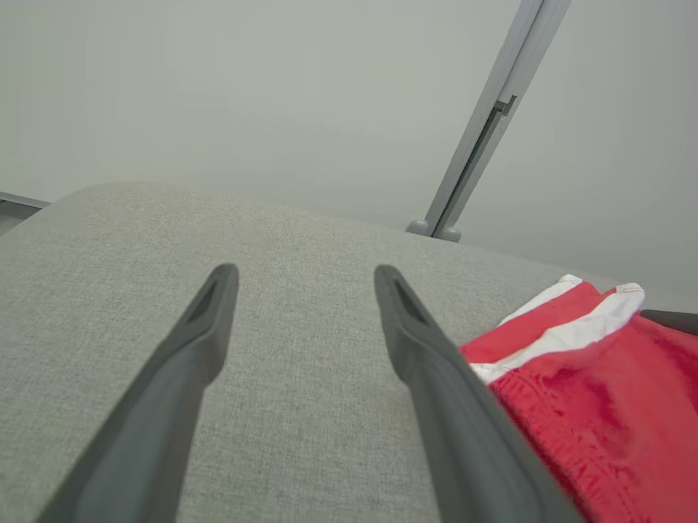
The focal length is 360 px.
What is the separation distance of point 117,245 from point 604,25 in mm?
747

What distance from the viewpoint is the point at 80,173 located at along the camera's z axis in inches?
29.94

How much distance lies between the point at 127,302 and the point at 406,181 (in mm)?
594

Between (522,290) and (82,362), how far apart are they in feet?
1.274

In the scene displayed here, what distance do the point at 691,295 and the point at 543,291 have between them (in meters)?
0.745

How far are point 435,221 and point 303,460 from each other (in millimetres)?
662

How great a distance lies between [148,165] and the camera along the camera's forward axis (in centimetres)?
73.7

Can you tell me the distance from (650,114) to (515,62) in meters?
0.257

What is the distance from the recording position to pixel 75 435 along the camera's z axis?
170 mm

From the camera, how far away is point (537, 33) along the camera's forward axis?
575 millimetres

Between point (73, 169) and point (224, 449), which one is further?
point (73, 169)

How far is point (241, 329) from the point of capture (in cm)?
24.9

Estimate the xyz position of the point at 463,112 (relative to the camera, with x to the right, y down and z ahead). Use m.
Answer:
(0.204, -0.267, 0.652)

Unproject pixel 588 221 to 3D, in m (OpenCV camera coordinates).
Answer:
(0.488, -0.084, 0.768)

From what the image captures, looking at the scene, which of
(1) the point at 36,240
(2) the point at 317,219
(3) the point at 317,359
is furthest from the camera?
(2) the point at 317,219

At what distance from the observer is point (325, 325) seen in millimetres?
270

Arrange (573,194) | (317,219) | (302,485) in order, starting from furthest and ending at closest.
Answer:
(573,194)
(317,219)
(302,485)

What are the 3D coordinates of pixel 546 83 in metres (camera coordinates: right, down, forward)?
(0.333, -0.301, 0.618)

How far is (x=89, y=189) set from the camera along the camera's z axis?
15.40 inches

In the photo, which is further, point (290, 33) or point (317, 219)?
point (290, 33)

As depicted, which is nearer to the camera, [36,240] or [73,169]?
[36,240]

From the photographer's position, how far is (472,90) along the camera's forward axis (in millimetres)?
629

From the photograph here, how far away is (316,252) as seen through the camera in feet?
1.162
